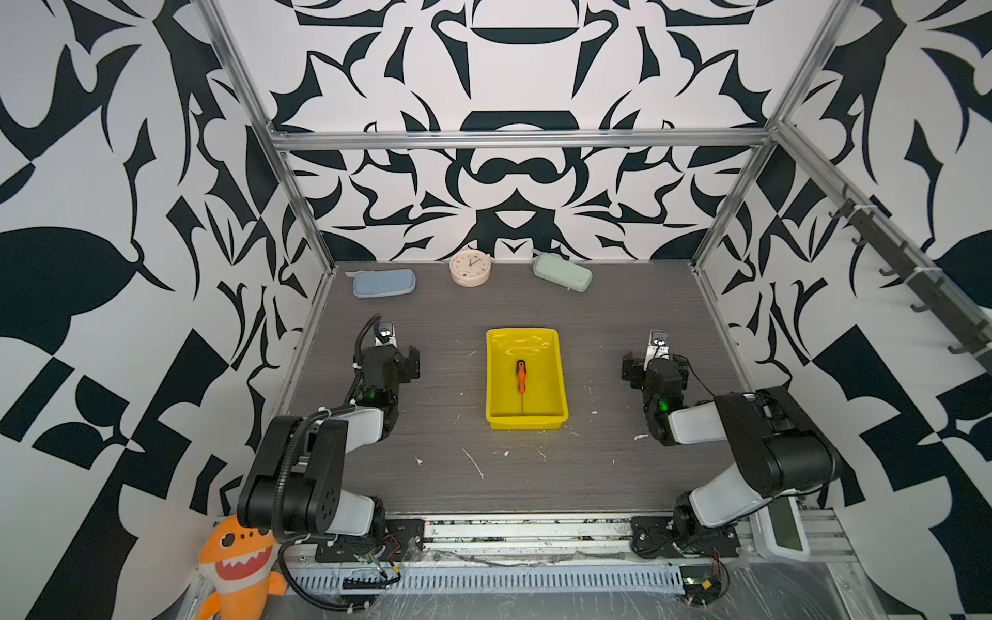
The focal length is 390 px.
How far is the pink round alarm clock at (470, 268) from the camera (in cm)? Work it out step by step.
Endpoints: (449, 268), (491, 268)
Real size ≈ 12.6 cm
Size in the image = 491 - 449 = 42 px
Distance from the camera = focal length × real size / size in the image = 390 × 12.6 / 42 = 117.0 cm
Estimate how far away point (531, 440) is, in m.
0.882
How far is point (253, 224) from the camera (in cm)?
91.6
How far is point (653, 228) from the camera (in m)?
1.188
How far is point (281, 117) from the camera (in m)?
0.924
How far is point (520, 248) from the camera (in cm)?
124.8
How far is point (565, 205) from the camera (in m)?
1.132
